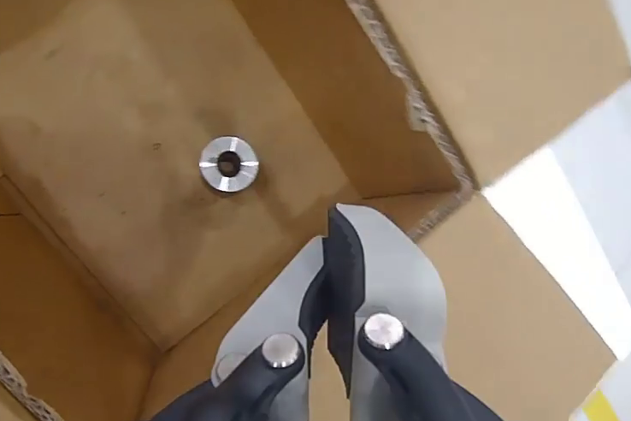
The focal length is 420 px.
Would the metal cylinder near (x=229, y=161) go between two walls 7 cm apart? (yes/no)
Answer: Yes.
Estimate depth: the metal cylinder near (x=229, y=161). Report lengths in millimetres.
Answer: Roughly 332 mm.
